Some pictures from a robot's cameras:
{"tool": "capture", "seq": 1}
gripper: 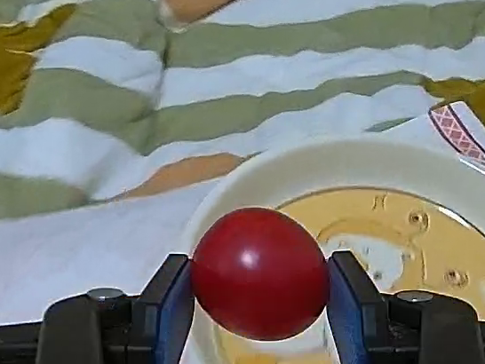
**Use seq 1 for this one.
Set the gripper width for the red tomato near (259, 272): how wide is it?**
3.1 cm

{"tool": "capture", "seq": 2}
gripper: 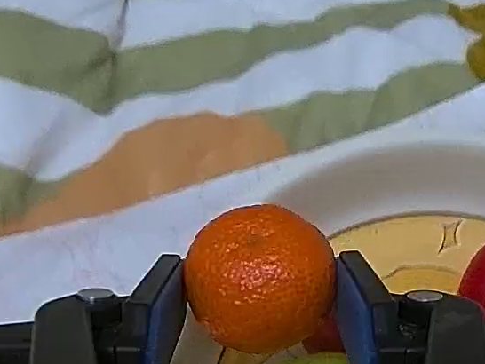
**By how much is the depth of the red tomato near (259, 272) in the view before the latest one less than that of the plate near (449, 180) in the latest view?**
9.4 cm

